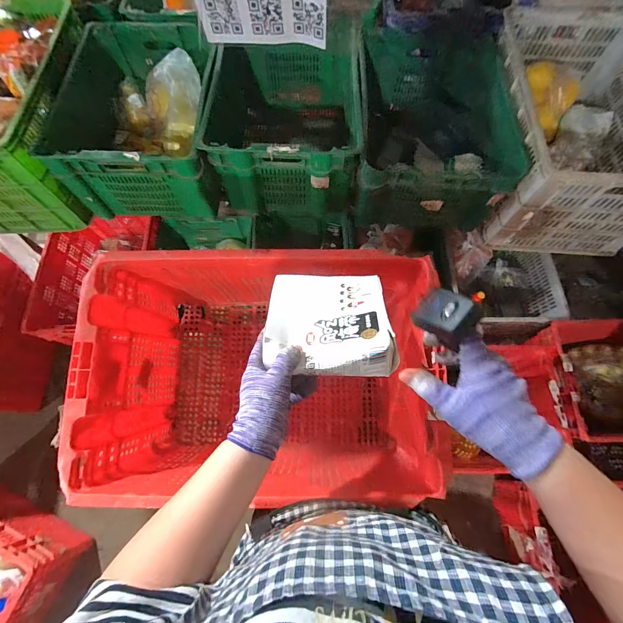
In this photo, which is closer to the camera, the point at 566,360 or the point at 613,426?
the point at 566,360

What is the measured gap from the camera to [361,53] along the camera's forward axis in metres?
0.86

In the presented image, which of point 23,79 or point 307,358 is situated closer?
point 307,358

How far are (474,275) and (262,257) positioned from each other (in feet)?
3.83

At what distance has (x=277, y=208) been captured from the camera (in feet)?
4.60

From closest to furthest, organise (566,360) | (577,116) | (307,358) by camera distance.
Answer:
(307,358)
(577,116)
(566,360)

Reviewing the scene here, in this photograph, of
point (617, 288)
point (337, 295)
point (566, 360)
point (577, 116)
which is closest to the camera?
point (337, 295)

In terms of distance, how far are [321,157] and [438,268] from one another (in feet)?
2.37

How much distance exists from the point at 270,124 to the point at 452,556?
1.32m

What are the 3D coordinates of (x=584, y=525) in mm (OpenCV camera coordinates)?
(215, 169, 253)

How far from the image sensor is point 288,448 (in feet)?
2.46

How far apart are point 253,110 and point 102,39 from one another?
0.47m

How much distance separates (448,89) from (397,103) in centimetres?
16.0

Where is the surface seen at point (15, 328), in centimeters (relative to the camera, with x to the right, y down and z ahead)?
(-113.0, 6.5, 121.8)

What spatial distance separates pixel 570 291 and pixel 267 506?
1758 mm

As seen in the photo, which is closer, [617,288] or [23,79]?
[23,79]

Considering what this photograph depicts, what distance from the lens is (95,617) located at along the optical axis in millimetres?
249

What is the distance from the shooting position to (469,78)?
39.52 inches

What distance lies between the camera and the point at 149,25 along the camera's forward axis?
1004mm

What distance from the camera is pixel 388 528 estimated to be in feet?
0.89

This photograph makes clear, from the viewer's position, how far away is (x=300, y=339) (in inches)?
16.32

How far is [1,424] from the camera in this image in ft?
4.44

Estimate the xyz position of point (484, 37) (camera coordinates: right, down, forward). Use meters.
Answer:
(0.495, -0.788, 0.924)
